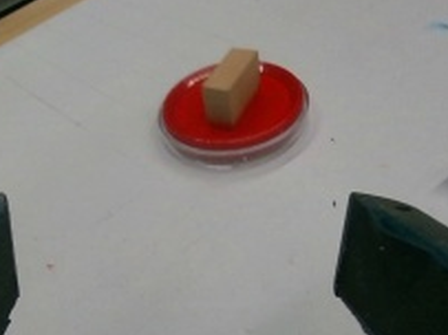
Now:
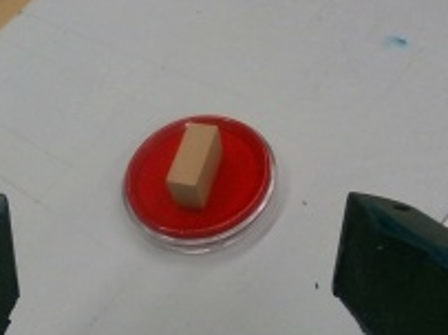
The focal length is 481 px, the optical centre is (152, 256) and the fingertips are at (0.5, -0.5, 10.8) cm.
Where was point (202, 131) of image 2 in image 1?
[240, 54]
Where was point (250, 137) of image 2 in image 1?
[287, 79]
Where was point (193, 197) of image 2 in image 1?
[224, 108]
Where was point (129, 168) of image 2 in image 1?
[168, 96]
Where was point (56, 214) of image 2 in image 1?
[92, 135]
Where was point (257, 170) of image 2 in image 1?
[289, 103]
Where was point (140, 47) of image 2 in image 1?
[197, 17]
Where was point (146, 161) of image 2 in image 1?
[185, 89]
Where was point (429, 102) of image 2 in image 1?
out of view
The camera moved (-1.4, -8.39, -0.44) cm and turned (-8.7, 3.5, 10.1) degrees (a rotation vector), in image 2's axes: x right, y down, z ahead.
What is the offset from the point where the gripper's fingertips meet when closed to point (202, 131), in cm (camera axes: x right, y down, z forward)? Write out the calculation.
In image 1: (240, 54)
Lens distortion: small
Without the rotation = (240, 54) rotated by (8.7, -3.5, -10.1) degrees = (170, -47)
Shift in y = -47 - 131 = -178 px
Pixels from centre = -47 - 256 = -303 px
Depth = (focal length × move down - pixels from centre × move ahead) / shift = (481 × (-8.39) - (-303) × (-0.44)) / (-178) = (-4035.59 - 133.32) / (-178) = -4168.91 / (-178) = 23.4 cm
Right of the camera = (x - centre x) × depth / focal length = (202 - 152) × 23.4 / 481 = 2.4 cm
Down from the camera = (y - centre y) × depth / focal length = (131 - 256) × 23.4 / 481 = -6.1 cm
Offset = (right, down, depth) - fingertips = (2.4, -6.1, 23.4) - (0.5, -0.5, 10.8) = (1.9, -5.6, 12.6) cm
Between the fingers? no
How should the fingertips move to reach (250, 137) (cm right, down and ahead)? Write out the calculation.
In image 1: (287, 79)
Lens distortion: small
Without the rotation = (287, 79) rotated by (8.7, -3.5, -10.1) degrees = (223, -26)
Shift in y = -26 - 137 = -163 px
Pixels from centre = -26 - 256 = -282 px
Depth = (focal length × move down - pixels from centre × move ahead) / shift = (481 × (-8.39) - (-282) × (-0.44)) / (-163) = (-4035.59 - 124.08) / (-163) = -4159.67 / (-163) = 25.5 cm
Right of the camera = (x - centre x) × depth / focal length = (250 - 152) × 25.5 / 481 = 5.2 cm
Down from the camera = (y - centre y) × depth / focal length = (137 - 256) × 25.5 / 481 = -6.3 cm
Offset = (right, down, depth) - fingertips = (5.2, -6.3, 25.5) - (0.5, -0.5, 10.8) = (4.7, -5.8, 14.7) cm
Between the fingers? no
